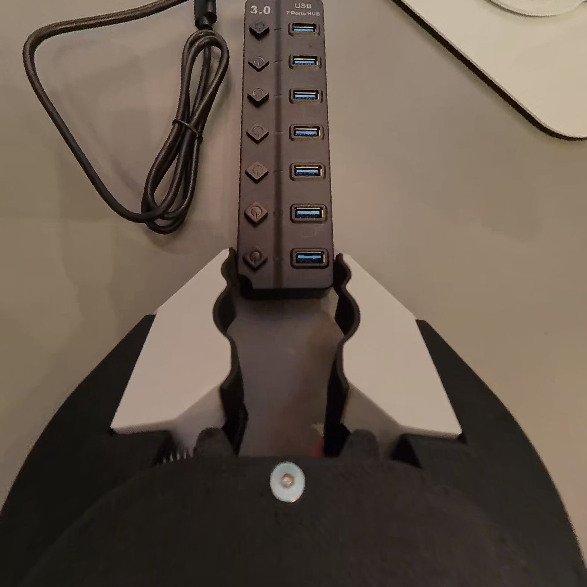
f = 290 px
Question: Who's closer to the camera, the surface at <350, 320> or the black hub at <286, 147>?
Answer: surface at <350, 320>

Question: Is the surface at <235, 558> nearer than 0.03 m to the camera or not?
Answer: no

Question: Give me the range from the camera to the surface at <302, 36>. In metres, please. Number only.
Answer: 0.156

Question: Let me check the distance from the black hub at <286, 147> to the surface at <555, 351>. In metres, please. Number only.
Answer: 0.172

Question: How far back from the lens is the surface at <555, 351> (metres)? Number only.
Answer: 0.153

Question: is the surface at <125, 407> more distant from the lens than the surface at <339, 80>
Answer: no

